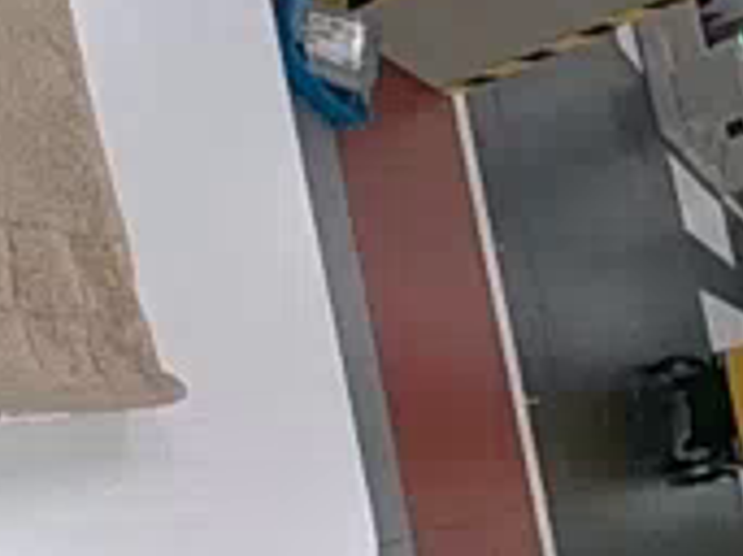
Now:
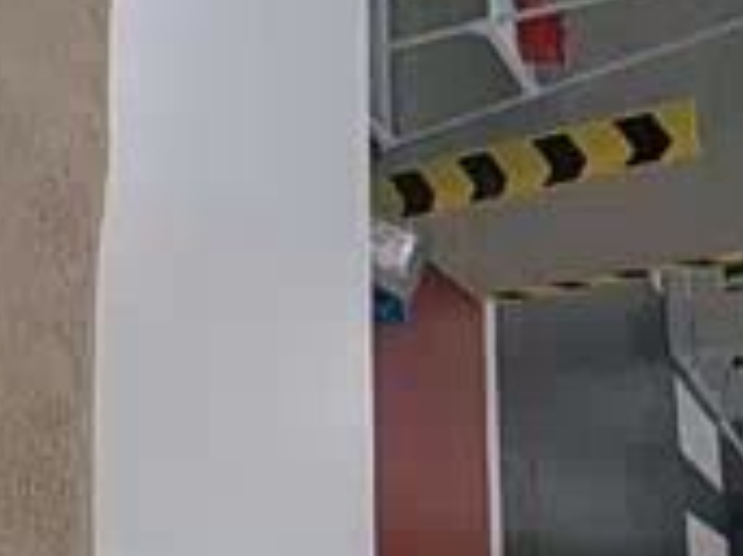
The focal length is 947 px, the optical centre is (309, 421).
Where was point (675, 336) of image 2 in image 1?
[662, 111]
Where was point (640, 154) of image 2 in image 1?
out of view
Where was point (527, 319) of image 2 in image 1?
[502, 108]
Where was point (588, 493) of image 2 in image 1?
[594, 279]
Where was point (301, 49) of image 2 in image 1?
out of view
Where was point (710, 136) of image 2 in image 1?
out of view
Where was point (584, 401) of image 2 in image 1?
[575, 188]
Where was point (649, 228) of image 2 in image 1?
out of view
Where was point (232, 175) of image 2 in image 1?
out of view
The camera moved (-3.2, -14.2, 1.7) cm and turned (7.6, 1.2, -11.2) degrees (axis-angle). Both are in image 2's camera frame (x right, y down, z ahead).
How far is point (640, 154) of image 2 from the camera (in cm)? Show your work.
Match in image 1: out of view, so can't triangulate
Estimated depth: about 211.6 cm
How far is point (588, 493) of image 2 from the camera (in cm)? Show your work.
Match in image 1: (594, 279)
Lens distortion: small
With the camera's turn undone = (594, 279) rotated by (-7.6, -1.2, 11.2) degrees = (580, 461)
Parallax in y = 461 - 493 = -32 px
Pixels from centre = 461 - 421 = 40 px
Depth = (focal length * move down - pixels from centre * move ahead) / parallax = (947 * (-14.2) - 40 * 1.7) / (-32) = (-13447.4 - 68) / (-32) = -13515.4 / (-32) = 422.4 cm
